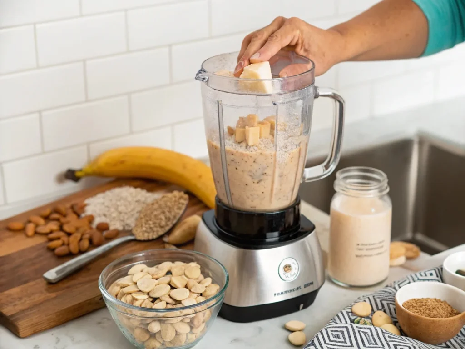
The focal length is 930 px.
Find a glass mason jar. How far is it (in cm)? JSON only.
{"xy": [359, 228], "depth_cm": 116.4}
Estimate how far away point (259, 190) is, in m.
1.103
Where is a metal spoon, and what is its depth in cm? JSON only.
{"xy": [92, 255], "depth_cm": 119.4}
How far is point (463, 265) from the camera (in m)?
1.139
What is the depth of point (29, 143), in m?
1.345
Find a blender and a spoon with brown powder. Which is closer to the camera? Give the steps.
Blender: at (263, 186), depth ≈ 110.2 cm
Spoon with brown powder: at (141, 231), depth ≈ 126.4 cm
Comparison: 110.2 < 126.4
Closer to the camera: blender
